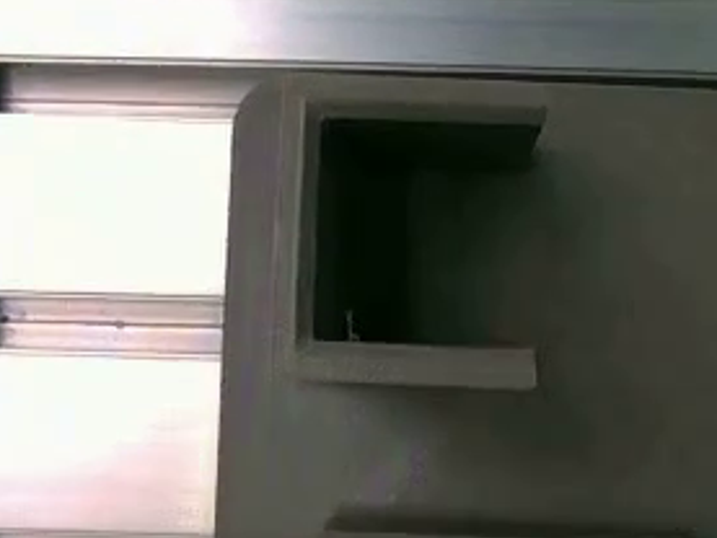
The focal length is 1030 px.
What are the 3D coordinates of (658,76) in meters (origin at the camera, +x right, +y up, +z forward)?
(0.051, 0.033, 0.170)

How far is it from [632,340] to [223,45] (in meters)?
0.084

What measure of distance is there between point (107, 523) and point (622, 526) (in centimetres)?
8.5

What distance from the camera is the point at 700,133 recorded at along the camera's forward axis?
162 millimetres

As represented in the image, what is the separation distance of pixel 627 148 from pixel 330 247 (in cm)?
5.6

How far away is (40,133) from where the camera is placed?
17.8 cm

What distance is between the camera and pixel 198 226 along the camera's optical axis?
0.175 meters

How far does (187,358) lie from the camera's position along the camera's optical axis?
174 millimetres

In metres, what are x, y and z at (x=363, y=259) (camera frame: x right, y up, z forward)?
(0.001, 0.001, 0.162)

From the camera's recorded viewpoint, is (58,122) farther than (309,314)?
Yes

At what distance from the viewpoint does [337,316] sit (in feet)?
0.478

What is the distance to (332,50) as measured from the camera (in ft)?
0.573

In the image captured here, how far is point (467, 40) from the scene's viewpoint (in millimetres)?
173

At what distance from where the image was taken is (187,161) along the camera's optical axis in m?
0.176

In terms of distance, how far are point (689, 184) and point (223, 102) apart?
79 millimetres

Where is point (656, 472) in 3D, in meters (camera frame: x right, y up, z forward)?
(0.048, -0.033, 0.160)

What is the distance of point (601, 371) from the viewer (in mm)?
162

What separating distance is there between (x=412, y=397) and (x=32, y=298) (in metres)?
0.068

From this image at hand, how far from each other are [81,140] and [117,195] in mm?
11

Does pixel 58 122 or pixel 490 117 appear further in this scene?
pixel 58 122
